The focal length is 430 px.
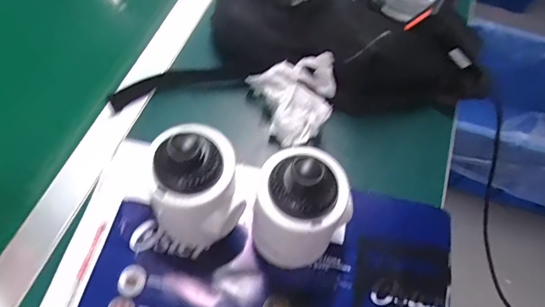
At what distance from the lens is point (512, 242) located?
3.691 ft

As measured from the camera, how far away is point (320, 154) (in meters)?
0.35

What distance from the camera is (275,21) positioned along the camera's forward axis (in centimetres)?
47.4

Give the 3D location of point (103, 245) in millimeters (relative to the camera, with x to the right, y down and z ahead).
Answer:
(-158, 86, 398)

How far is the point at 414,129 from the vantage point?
48.1 cm

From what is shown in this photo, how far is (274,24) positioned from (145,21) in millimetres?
228

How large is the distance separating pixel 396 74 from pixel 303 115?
10.7 cm

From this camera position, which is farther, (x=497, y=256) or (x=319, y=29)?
(x=497, y=256)

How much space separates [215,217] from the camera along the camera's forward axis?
36.3cm

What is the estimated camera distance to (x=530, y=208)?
42.65 inches

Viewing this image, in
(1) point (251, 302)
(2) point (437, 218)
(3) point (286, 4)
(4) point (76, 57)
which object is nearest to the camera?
(1) point (251, 302)

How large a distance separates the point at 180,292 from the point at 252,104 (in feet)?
0.71

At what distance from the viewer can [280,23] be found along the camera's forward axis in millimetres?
470

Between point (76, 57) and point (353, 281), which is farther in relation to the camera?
point (76, 57)

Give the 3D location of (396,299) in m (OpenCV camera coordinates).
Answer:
(0.114, 0.133, 0.389)

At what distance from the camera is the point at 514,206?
1091 millimetres

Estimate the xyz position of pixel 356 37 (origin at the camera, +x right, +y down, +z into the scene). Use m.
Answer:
(0.085, -0.117, 0.432)

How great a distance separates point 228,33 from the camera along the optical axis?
0.50m

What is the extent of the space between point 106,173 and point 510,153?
0.89 meters

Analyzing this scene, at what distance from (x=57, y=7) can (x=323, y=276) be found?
48.3 centimetres

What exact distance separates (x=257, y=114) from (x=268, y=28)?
0.10 m

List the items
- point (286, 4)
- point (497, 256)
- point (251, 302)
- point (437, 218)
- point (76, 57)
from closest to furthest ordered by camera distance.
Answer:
point (251, 302), point (437, 218), point (286, 4), point (76, 57), point (497, 256)

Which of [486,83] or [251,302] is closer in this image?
[251,302]
